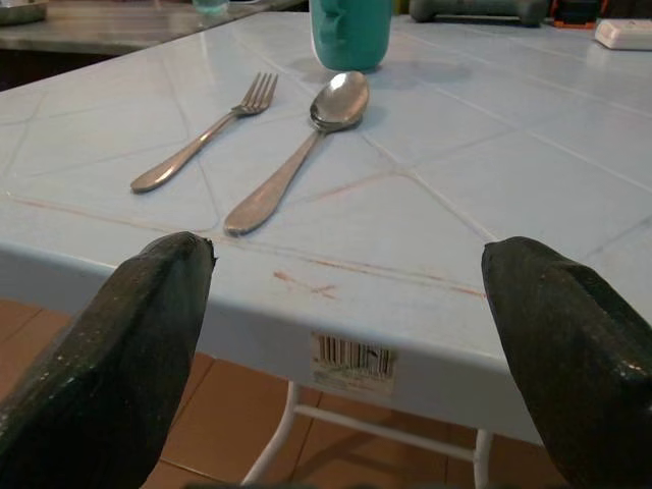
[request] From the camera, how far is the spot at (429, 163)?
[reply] Around 24.5cm
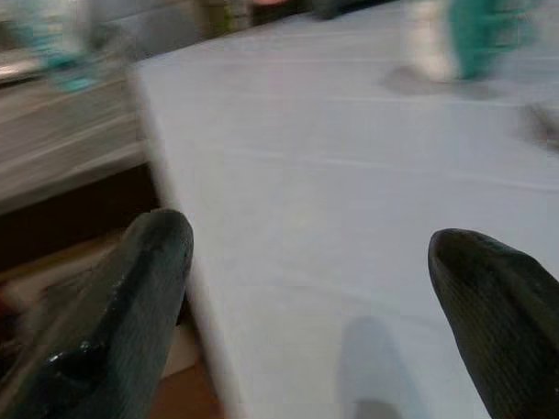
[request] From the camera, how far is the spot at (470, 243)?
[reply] Around 8.7cm
